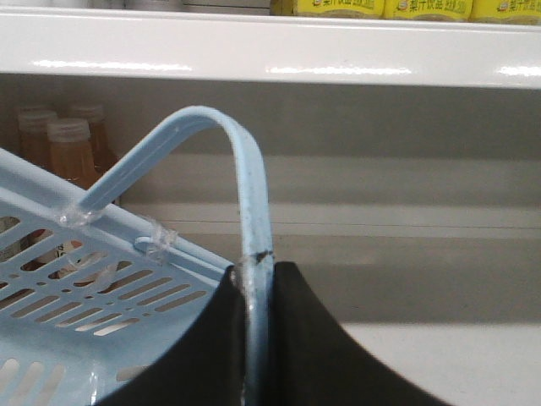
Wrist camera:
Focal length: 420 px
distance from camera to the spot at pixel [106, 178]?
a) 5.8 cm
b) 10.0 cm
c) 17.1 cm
c)
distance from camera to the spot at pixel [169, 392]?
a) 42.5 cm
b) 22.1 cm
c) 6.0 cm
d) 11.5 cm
c)
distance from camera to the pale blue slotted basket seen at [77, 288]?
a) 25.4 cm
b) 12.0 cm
a)
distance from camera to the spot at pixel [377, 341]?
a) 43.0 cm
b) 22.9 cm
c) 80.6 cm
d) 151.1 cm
a)
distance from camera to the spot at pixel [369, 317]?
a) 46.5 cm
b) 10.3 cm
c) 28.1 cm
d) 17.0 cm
a)
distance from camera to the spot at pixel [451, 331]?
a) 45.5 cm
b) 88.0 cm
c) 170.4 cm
a)
